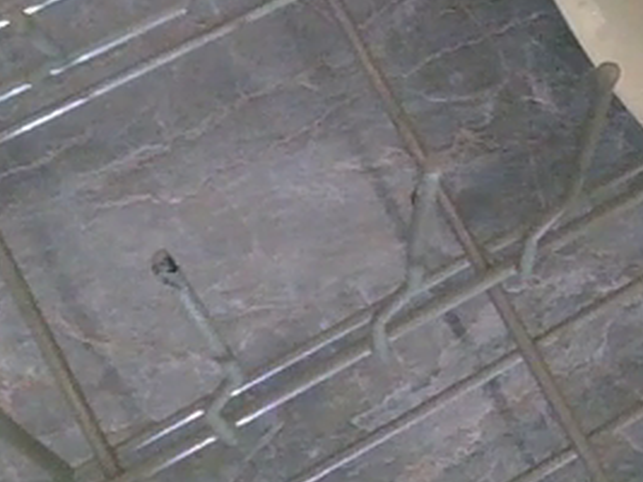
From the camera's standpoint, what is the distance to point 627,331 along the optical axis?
0.936 feet

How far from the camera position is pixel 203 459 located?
0.900 ft

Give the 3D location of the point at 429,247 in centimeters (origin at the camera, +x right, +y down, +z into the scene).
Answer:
(3.3, 0.2, 28.6)

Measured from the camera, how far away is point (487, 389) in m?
0.281

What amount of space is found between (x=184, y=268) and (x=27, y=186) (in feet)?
0.171

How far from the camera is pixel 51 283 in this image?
279 millimetres

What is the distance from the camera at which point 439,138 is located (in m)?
0.292

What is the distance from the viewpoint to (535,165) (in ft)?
0.956

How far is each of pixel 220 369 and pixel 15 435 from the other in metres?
0.060

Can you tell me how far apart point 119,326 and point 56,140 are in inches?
2.31

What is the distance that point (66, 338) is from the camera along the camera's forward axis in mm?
277

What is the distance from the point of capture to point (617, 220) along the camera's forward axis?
29.1cm

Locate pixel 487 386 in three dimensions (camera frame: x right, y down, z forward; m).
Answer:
(0.050, 0.044, 0.281)

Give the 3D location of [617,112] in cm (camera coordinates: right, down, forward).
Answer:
(9.4, -4.1, 29.5)

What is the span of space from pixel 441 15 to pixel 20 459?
183 millimetres

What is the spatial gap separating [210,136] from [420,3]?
7.9 centimetres

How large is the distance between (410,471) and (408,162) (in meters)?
0.093

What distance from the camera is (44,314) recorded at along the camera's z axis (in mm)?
280
